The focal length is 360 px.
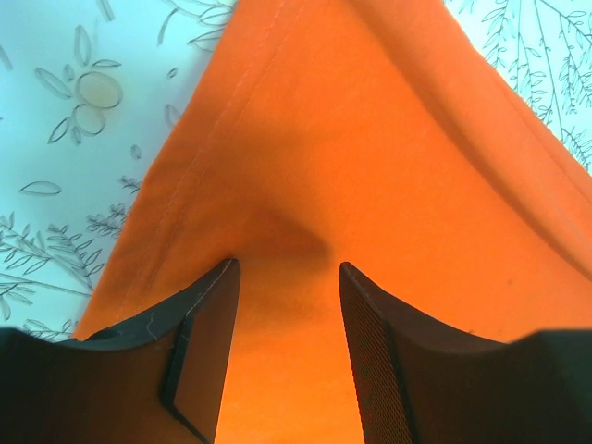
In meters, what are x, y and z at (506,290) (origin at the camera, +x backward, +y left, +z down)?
(-0.199, -0.121, 0.036)

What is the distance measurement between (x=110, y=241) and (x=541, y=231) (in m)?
0.203

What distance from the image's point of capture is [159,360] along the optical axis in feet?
0.210

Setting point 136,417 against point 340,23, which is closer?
point 136,417

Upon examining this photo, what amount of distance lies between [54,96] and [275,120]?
71 mm

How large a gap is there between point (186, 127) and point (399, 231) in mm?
102

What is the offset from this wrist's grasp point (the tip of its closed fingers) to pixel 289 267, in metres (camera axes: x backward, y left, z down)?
(-0.009, -0.002, 0.000)

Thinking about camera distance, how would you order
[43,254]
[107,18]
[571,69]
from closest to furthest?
[107,18]
[43,254]
[571,69]

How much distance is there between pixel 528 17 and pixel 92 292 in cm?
20.3

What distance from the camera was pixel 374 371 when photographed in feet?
0.278

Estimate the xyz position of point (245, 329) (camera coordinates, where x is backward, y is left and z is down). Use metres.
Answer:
(-0.166, 0.020, 0.048)

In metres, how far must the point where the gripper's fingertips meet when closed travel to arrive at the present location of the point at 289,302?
0.024

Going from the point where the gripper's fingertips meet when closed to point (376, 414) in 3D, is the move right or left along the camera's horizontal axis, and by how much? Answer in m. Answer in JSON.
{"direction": "right", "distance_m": 0.022}

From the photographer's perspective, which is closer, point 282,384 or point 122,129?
point 122,129

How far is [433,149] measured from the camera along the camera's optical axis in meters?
0.154

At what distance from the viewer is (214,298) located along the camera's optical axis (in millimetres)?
105

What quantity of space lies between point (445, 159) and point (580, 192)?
0.275 feet

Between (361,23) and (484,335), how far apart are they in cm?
18.2

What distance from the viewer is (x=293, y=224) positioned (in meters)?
0.151

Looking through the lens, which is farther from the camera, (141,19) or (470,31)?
(470,31)

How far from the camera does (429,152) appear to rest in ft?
0.505

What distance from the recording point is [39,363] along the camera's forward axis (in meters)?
0.038

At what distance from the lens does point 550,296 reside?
21.0cm

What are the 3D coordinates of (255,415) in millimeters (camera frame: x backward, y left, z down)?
(-189, 17, 100)

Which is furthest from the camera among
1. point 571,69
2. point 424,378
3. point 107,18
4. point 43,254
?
point 571,69

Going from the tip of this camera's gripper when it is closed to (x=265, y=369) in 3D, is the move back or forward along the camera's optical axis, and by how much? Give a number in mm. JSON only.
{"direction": "forward", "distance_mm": 30}

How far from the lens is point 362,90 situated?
13.6 centimetres
